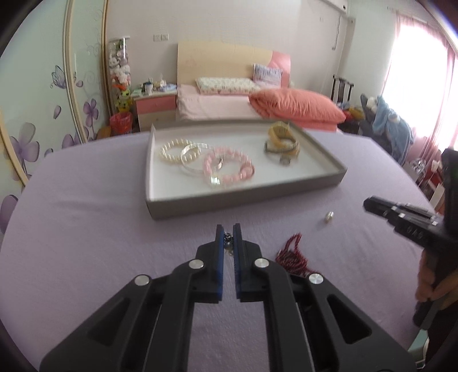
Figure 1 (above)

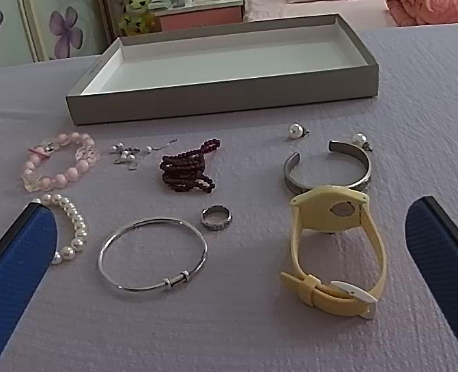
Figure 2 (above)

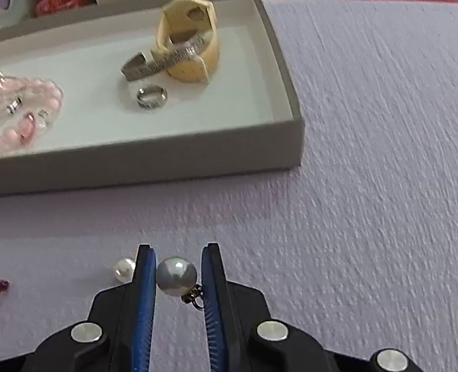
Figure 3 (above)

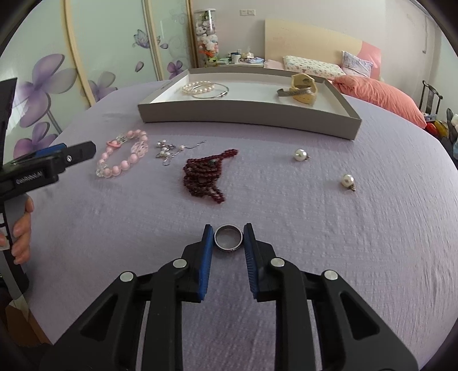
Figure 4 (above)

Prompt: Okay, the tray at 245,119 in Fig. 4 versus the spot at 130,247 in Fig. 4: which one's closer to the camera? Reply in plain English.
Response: The spot at 130,247 in Fig. 4.

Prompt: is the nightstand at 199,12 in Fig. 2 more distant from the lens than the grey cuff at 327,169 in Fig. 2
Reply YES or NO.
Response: YES

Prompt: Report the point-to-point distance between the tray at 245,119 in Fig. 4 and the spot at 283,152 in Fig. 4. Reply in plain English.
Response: It's about 7.0 cm.

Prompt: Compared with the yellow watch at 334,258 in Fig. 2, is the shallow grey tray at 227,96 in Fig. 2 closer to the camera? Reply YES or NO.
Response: NO

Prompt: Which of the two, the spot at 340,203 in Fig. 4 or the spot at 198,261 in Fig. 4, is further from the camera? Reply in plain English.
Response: The spot at 340,203 in Fig. 4 is deeper.

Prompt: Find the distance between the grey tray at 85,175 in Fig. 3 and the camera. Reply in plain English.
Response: That's 21.0 cm.

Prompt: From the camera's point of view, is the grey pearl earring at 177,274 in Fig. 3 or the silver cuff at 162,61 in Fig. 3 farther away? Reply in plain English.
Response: The silver cuff.

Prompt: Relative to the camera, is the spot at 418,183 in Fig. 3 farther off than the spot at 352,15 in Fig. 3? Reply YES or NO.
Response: NO

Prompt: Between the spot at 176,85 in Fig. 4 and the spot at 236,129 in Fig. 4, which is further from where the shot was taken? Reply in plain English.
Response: The farther one is the spot at 176,85 in Fig. 4.

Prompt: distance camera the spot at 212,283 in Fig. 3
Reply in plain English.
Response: I'd say 9.5 cm.

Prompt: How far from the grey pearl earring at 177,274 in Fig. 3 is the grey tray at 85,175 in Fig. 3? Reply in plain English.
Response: My estimate is 12.2 cm.

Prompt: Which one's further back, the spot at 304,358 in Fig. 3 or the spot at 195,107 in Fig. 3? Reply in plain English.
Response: The spot at 195,107 in Fig. 3, by depth.

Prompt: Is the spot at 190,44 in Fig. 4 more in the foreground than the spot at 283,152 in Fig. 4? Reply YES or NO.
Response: NO

